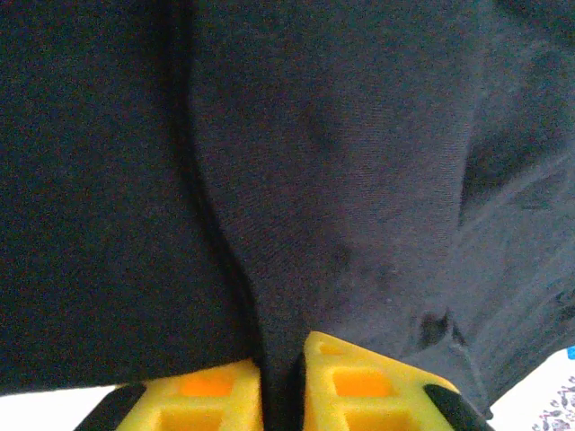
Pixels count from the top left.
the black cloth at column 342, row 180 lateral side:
Right
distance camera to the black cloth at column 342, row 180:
8.6cm
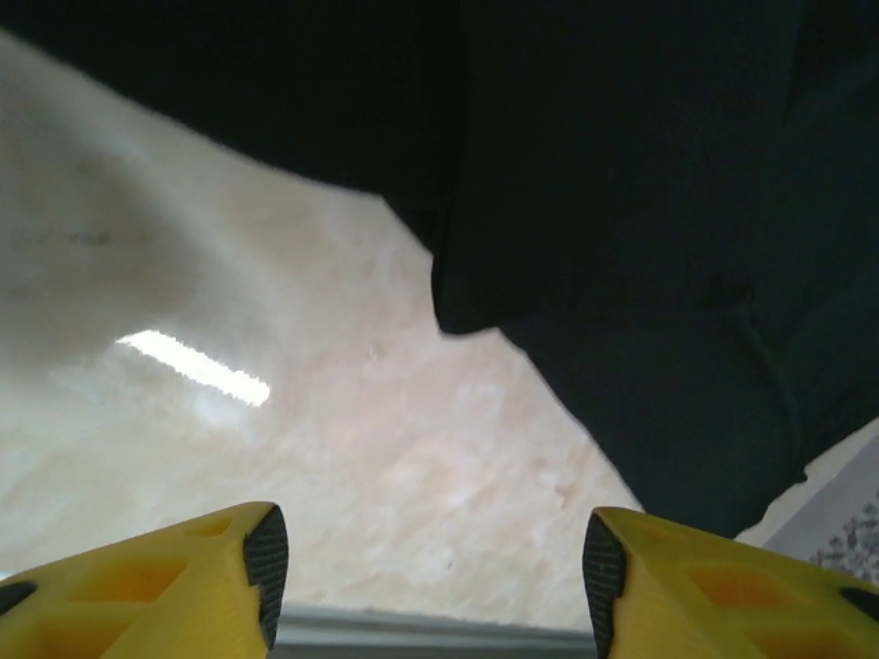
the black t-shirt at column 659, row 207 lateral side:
Right
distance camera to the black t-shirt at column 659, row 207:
14.2cm
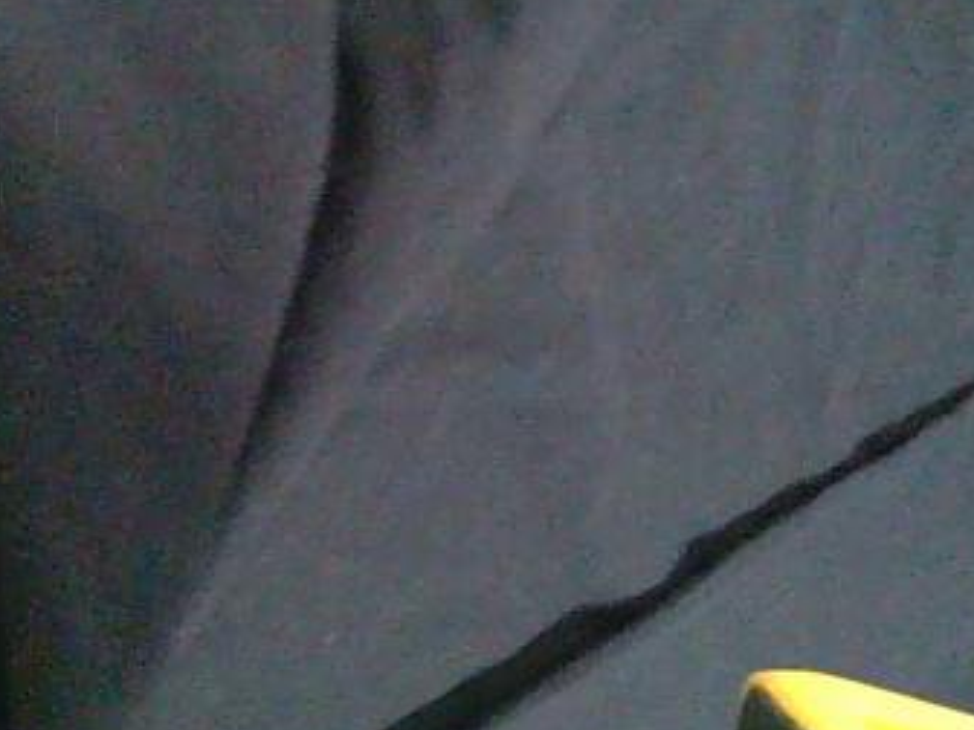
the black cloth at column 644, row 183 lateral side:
Right
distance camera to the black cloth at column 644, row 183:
26.1cm
